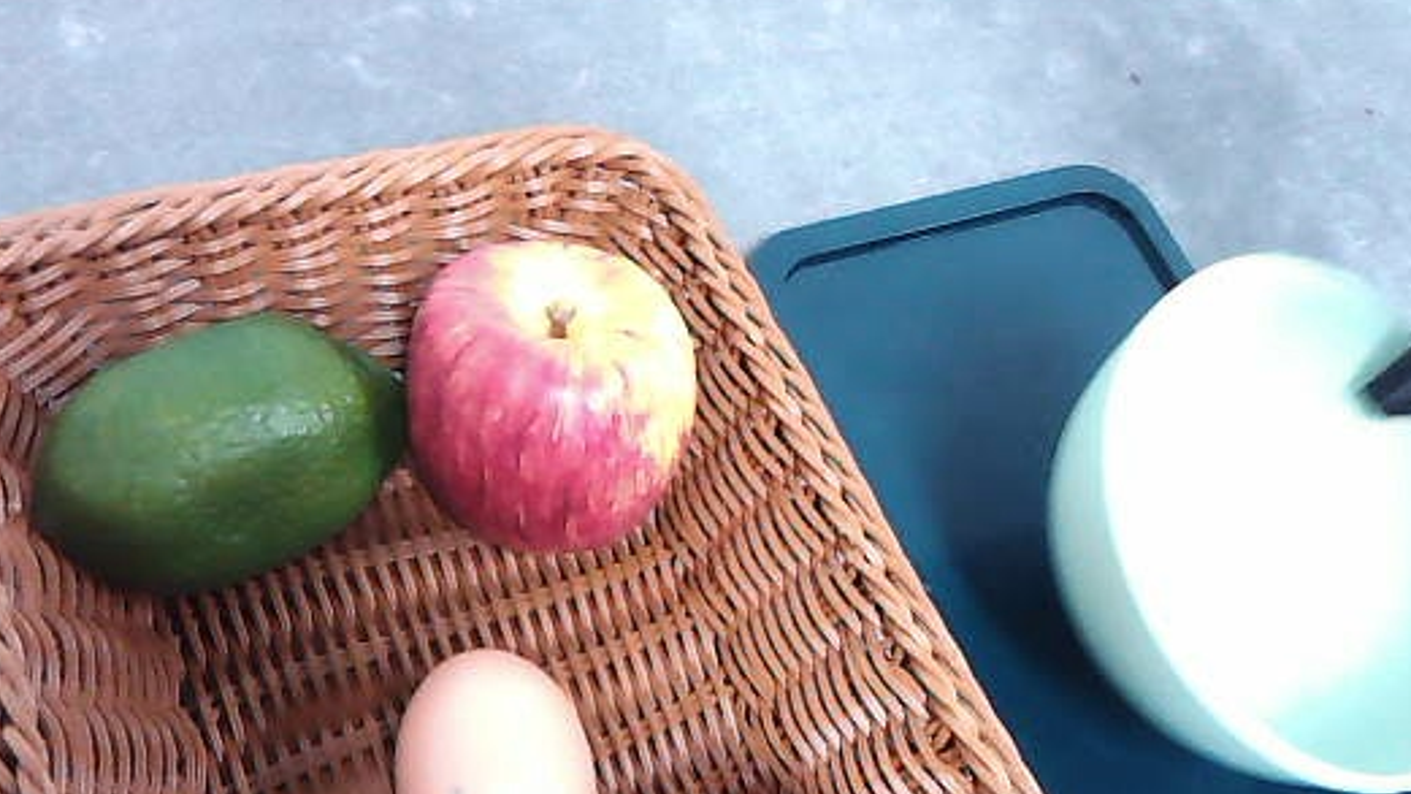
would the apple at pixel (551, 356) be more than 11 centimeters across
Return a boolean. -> false
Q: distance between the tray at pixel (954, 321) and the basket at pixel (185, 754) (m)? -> 0.272 meters
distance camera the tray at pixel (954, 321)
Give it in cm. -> 41.6 centimeters
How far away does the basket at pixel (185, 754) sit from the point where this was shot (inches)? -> 11.2 inches
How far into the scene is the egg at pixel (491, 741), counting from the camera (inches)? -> 10.5 inches
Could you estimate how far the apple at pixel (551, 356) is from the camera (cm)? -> 27.8 centimeters
